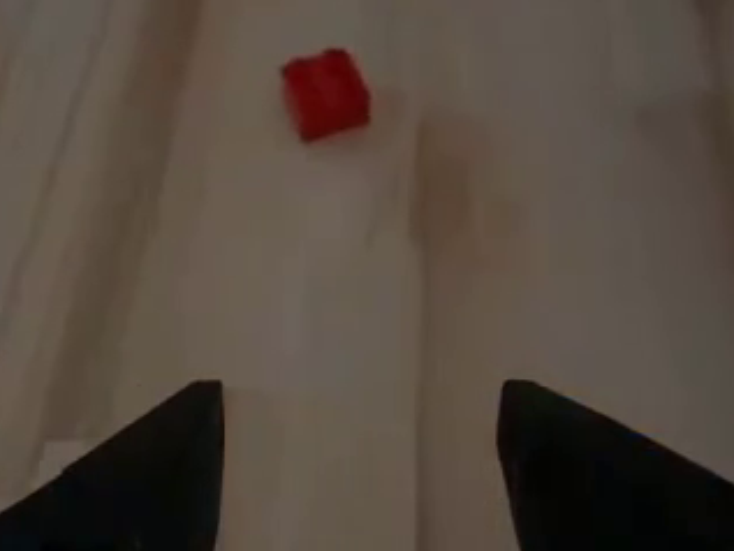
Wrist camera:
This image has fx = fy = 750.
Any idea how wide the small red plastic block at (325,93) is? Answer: Just about 36mm.
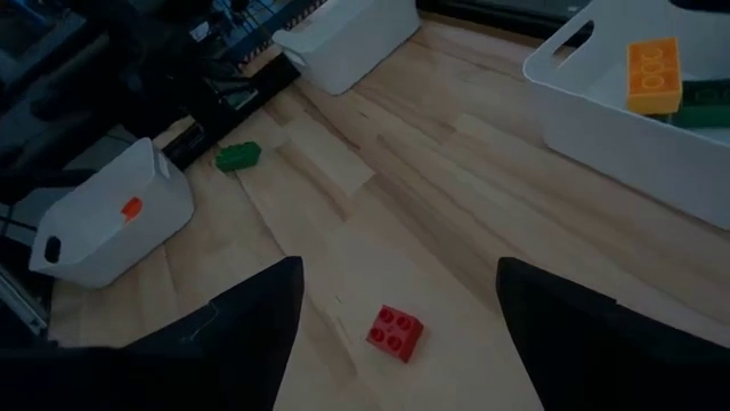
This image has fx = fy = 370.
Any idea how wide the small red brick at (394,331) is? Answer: Just about 37mm.
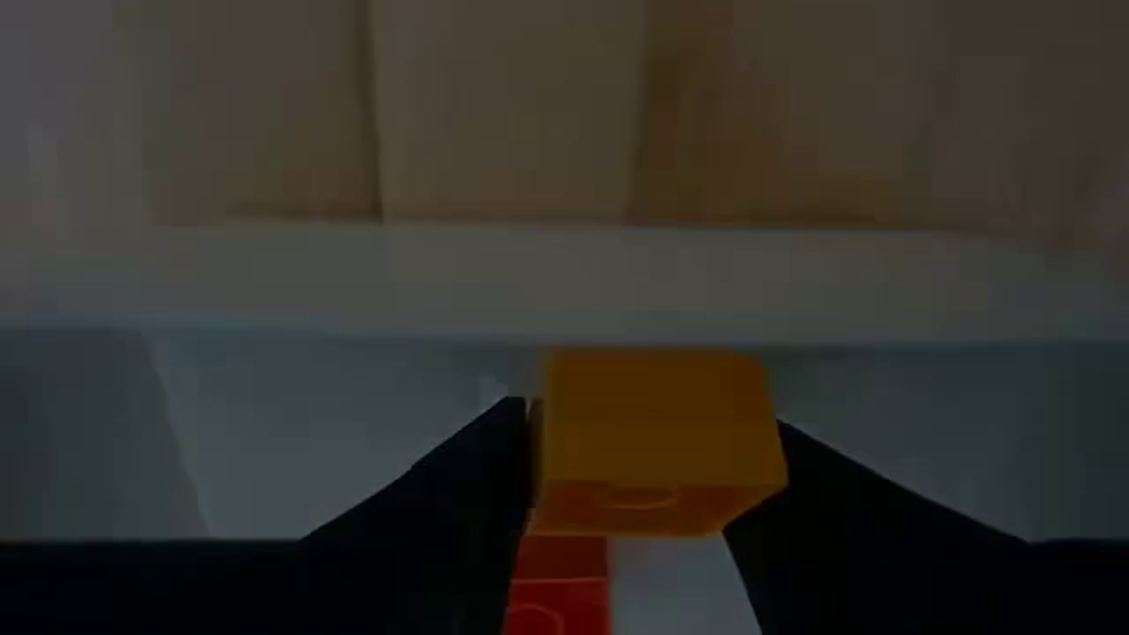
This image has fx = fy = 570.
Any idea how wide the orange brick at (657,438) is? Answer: Just about 31mm.
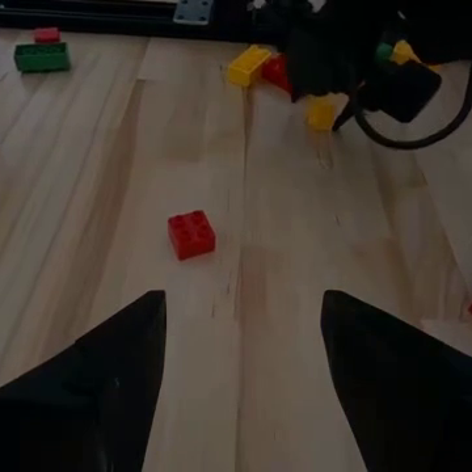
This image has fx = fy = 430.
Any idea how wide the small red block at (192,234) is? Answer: Just about 35mm.
